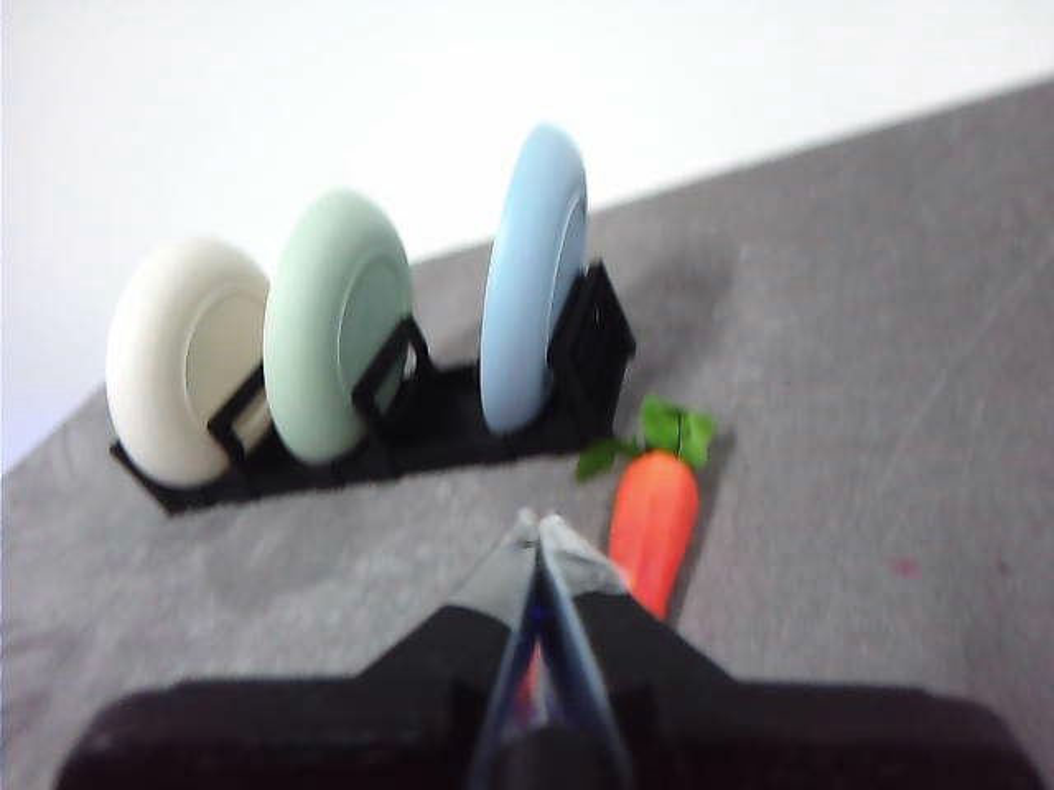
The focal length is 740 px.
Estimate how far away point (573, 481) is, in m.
0.462
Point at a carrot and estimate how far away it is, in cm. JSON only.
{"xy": [656, 501], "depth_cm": 37.2}
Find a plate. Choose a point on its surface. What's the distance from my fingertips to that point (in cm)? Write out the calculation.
Where the fingertips would meet: pixel (539, 535), depth ≈ 13.4 cm
Plate: pixel (539, 242), depth ≈ 39.4 cm
Forward = object depth - fingertip depth = 39.4 - 13.4 = 26.0 cm
Right of the fingertips ≈ 0.0 cm
Down from the fingertips ≈ -10.6 cm
Distance = sqrt(forward^2 + right^2 + down^2) = sqrt(26.0^2 + 0.0^2 + (-10.6)^2) = 28.1 cm
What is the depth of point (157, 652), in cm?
48.7
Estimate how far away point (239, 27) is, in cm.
75.5
